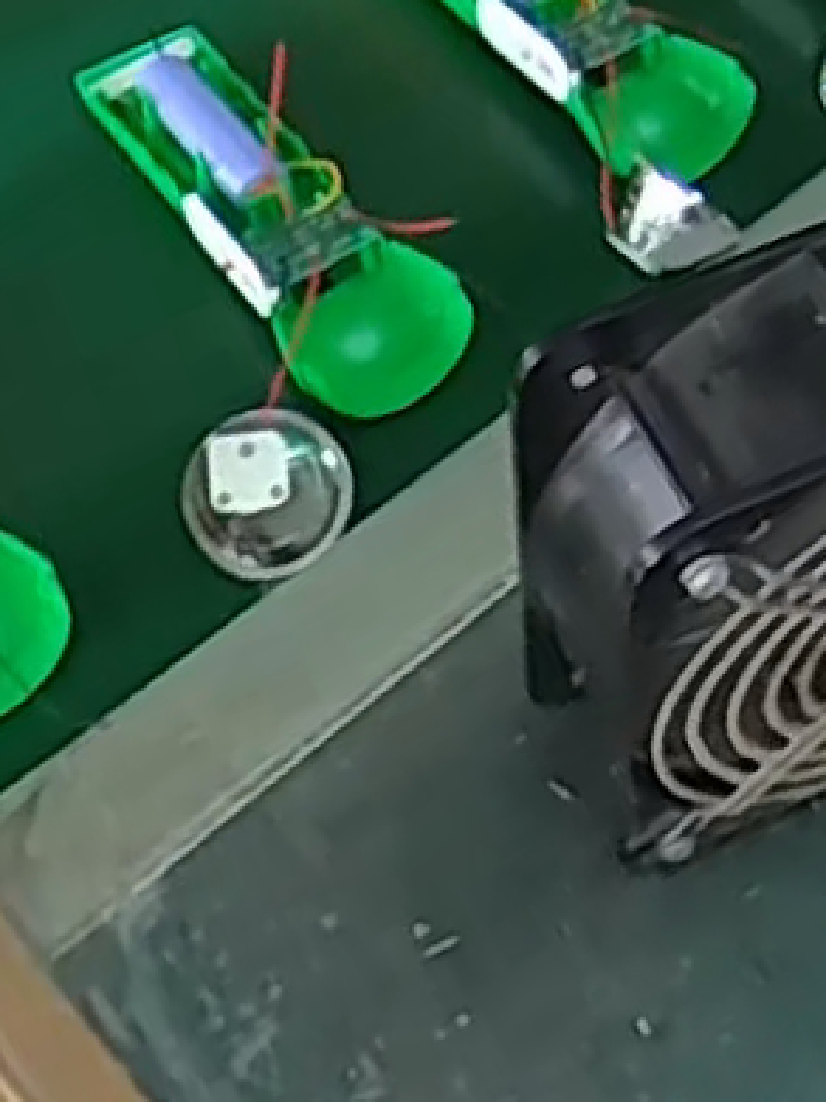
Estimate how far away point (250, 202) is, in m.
0.513
